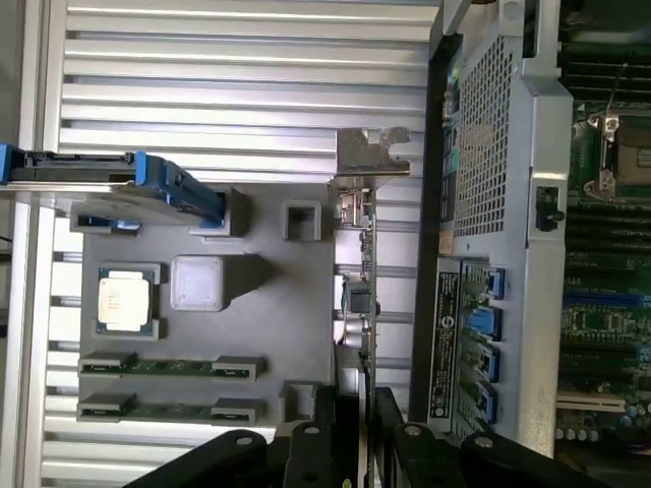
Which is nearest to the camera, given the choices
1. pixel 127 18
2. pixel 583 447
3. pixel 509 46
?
pixel 509 46

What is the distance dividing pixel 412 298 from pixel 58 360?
319 millimetres

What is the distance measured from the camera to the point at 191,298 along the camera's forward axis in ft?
0.669

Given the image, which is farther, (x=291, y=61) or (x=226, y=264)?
(x=291, y=61)

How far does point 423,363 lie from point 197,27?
13.90 inches

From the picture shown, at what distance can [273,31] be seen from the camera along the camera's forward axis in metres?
0.355

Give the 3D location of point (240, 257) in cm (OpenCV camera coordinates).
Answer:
(-5.8, 0.6, 27.6)

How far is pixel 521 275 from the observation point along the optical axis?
0.586 ft

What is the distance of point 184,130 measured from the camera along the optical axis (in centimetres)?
35.6

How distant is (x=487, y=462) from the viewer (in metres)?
0.089

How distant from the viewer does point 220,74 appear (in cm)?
35.6

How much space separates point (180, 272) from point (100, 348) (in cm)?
19.8

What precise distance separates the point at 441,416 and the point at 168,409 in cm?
22.9

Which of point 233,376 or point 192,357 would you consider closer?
point 233,376

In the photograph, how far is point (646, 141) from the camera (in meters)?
0.321

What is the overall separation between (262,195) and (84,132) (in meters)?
0.174

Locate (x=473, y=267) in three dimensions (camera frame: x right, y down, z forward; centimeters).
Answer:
(11.4, 1.5, 30.6)

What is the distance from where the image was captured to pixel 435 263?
0.328m

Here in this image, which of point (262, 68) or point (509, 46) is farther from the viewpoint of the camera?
point (262, 68)

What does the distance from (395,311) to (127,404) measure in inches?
9.45

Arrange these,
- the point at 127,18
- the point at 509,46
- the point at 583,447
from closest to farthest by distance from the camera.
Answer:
the point at 509,46 → the point at 583,447 → the point at 127,18

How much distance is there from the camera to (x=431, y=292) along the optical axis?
1.077 ft

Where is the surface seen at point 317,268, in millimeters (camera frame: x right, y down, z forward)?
(-6, 17, 345)
